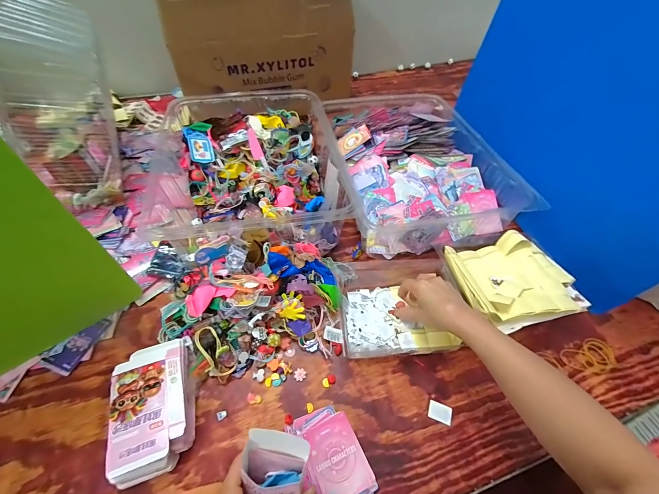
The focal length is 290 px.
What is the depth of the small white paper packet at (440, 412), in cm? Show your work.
Edges: (428, 407), (452, 417)
True span ≈ 3.8 cm
Span in pixels = √((452 − 428)² + (417 − 407)²) = 26 px
Distance = focal length × true span ÷ span in pixels = 290 × 3.8 ÷ 26 = 42.4 cm
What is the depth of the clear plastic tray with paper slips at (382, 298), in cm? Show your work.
Edges: (343, 344), (462, 344)
True span ≈ 21.0 cm
Span in pixels = 462 − 343 = 119 px
Distance = focal length × true span ÷ span in pixels = 290 × 21.0 ÷ 119 = 51.2 cm
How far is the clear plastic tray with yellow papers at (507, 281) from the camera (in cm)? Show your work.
Edges: (443, 248), (589, 305)
True span ≈ 28.2 cm
Span in pixels = √((589 − 443)² + (305 − 248)²) = 157 px
Distance = focal length × true span ÷ span in pixels = 290 × 28.2 ÷ 157 = 52.1 cm
